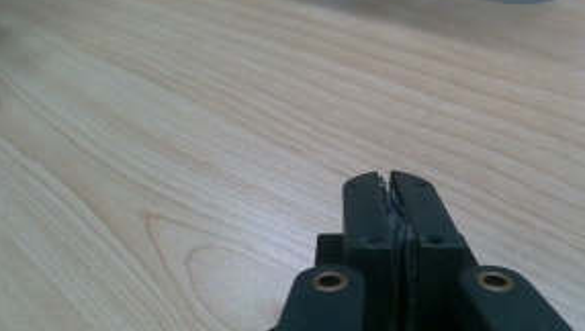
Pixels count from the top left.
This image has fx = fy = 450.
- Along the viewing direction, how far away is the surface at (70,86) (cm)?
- ~26.0 centimeters.
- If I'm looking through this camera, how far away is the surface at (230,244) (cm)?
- ~16.6 centimeters.
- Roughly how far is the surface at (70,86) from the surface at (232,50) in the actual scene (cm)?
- ~9.2 centimeters.
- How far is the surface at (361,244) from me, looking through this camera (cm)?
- ~7.6 centimeters.
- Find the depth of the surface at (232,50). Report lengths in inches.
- ~9.7 inches.
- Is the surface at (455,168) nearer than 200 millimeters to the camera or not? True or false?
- True.
